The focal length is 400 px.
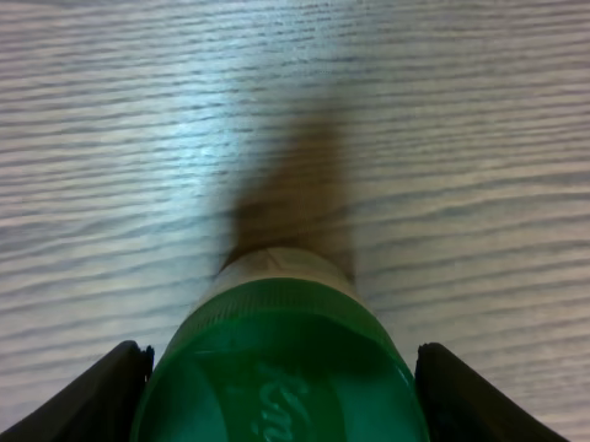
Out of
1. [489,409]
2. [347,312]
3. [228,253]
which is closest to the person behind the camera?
[489,409]

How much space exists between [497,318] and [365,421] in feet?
0.431

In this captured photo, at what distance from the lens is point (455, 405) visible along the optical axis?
74 millimetres

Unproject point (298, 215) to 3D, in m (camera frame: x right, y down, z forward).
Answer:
(0.001, -0.002, 0.165)

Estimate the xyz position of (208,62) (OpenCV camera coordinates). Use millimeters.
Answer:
(-32, -59, 148)

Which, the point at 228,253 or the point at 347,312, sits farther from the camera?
the point at 228,253

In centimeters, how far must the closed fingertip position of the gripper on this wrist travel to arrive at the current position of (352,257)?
8.3

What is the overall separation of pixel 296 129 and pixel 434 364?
0.101 meters

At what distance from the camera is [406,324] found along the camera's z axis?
7.15 inches

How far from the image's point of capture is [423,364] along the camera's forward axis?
3.54 inches

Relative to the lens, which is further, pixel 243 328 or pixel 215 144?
pixel 215 144

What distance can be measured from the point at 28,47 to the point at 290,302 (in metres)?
0.140

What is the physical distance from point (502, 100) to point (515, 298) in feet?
0.290

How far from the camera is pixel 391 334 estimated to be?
18.3 centimetres

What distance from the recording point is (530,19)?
5.79 inches

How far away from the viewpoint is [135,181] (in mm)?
159

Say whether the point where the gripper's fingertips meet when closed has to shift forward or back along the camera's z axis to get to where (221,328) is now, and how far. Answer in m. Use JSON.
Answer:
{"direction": "back", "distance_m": 0.017}

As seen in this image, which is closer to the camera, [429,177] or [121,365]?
[121,365]

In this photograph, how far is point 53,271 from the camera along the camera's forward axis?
168 mm

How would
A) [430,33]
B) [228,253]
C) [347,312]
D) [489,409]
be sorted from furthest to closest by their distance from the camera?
[228,253]
[430,33]
[347,312]
[489,409]

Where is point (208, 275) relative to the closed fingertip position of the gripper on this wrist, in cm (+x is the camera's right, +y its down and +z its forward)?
(-3.7, -1.1, 7.6)

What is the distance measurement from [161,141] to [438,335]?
0.148 metres

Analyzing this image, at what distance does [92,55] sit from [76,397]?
0.126 meters

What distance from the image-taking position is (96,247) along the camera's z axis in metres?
0.166

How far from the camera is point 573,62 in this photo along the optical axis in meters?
0.152

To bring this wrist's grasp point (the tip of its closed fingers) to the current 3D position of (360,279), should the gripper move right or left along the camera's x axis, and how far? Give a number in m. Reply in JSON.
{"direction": "right", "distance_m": 0.029}

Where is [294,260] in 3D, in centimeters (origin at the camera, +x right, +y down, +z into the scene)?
(0.0, 1.5, 14.9)
